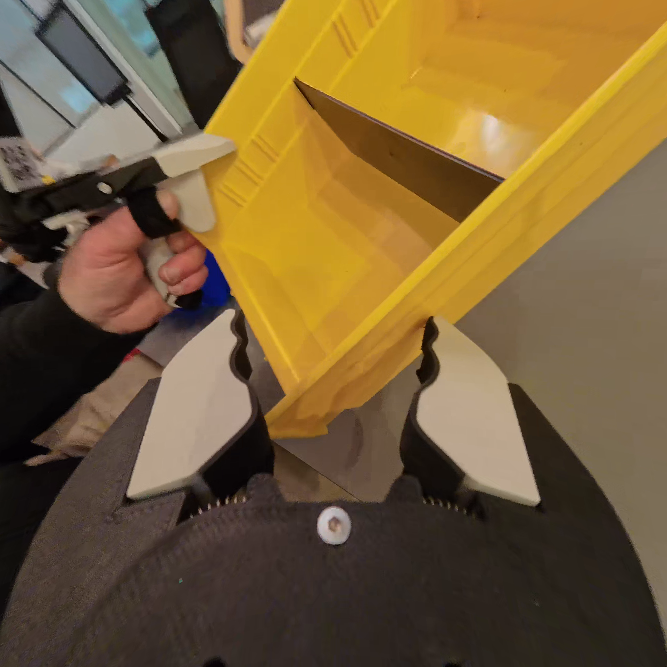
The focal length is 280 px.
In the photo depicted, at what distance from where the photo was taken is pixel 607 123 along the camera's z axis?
8.8 cm

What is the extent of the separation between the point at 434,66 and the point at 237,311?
24.4cm

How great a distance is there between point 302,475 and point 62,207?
0.267 meters

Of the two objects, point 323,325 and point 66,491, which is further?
point 323,325

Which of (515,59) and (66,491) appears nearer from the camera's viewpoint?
(66,491)

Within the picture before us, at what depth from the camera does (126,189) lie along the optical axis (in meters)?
0.189

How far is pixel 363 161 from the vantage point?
23.4cm

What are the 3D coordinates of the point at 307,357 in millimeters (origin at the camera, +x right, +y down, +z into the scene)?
(-17, 16, 189)

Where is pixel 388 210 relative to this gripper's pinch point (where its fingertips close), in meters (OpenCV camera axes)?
(0.041, -0.082, 0.065)

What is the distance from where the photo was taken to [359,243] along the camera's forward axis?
0.216m

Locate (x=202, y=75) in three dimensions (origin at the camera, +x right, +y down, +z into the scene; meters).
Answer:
(-0.555, -1.096, 1.187)

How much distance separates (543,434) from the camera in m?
0.071

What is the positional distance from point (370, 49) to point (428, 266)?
0.212 m

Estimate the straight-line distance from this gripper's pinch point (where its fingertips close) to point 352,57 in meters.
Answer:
0.201

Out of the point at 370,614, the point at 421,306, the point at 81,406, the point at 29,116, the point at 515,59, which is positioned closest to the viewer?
the point at 370,614

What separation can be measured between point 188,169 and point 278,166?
7.0cm

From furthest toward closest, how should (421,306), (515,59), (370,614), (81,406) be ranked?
(81,406), (515,59), (421,306), (370,614)

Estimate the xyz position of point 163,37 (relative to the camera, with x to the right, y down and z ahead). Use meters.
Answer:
(-0.728, -1.263, 1.195)

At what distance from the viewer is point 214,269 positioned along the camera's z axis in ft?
1.276

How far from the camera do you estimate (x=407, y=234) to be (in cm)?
19.6

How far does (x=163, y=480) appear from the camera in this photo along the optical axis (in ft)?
0.195

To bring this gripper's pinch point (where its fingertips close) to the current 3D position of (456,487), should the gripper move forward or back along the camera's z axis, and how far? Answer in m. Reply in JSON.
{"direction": "back", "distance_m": 0.081}

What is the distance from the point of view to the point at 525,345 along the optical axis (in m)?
0.212

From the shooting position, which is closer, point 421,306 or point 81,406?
point 421,306

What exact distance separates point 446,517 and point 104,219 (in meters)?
0.282

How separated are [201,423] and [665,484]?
0.765 feet

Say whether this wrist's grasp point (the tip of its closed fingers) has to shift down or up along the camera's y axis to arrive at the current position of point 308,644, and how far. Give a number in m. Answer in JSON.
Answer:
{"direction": "down", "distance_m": 0.052}
